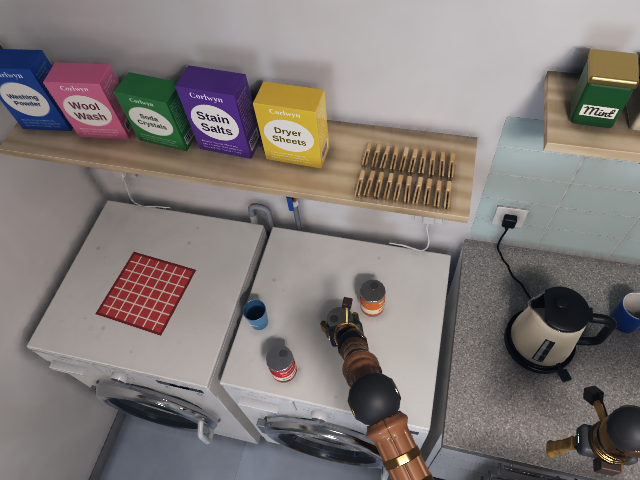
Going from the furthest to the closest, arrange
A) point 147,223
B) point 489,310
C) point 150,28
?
1. point 147,223
2. point 489,310
3. point 150,28

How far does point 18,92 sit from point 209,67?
1.543ft

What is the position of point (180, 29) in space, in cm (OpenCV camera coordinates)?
(-31.8, -48.0, 117.2)

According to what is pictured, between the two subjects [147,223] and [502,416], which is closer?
[502,416]

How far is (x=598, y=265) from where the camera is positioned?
151.4 cm

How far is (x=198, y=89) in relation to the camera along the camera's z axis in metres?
1.103

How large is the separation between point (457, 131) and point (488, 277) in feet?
1.632

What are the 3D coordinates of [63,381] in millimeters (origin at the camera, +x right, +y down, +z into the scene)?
(-917, 506, 1836)

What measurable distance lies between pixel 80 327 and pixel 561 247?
1.484m

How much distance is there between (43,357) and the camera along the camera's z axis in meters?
1.645

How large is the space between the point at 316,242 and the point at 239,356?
0.446 meters

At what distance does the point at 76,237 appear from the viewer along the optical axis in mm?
1781

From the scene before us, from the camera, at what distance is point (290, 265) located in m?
1.662

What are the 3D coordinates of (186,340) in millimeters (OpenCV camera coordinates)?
(-403, 303, 1550)

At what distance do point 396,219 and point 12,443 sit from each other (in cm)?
141.0

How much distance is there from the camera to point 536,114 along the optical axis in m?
1.138

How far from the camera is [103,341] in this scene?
1.569 metres

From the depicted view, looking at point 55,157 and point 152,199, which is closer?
point 55,157

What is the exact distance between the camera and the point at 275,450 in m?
2.169

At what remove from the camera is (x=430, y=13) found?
3.267 feet

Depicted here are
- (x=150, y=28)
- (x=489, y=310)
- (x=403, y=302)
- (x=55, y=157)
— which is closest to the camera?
(x=150, y=28)

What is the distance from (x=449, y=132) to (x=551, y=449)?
720 mm
